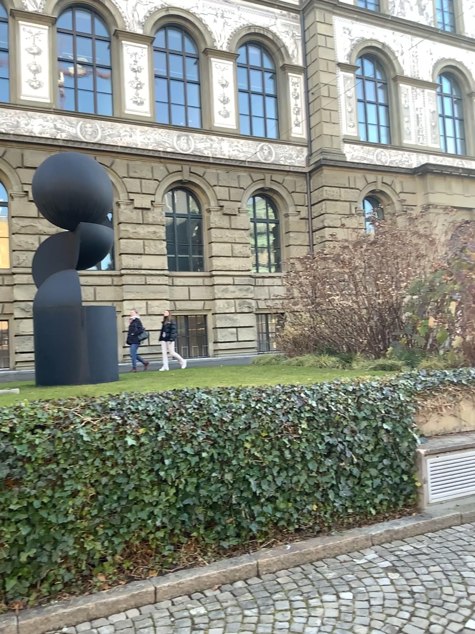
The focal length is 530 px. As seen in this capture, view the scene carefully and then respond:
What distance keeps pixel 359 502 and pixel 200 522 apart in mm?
1409

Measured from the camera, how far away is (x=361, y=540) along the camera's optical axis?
4.04m

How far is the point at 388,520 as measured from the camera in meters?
4.37

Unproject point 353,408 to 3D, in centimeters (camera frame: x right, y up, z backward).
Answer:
(102, -86, -459)

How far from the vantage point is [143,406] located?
3.85 metres

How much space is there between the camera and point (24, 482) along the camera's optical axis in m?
3.33

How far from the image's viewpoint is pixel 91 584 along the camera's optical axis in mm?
3428

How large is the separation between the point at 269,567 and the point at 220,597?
470 millimetres

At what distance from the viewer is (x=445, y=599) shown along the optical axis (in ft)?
10.5

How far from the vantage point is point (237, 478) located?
395cm

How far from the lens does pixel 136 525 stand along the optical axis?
11.8ft

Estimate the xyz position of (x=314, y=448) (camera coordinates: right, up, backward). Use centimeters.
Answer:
(64, -113, -430)

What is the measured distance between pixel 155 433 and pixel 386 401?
2.12 m

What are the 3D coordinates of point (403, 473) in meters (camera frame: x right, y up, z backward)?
(1.47, -1.43, -4.62)

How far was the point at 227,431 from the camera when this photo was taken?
4035mm

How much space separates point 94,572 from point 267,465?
1434 millimetres

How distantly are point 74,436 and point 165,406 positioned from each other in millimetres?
710
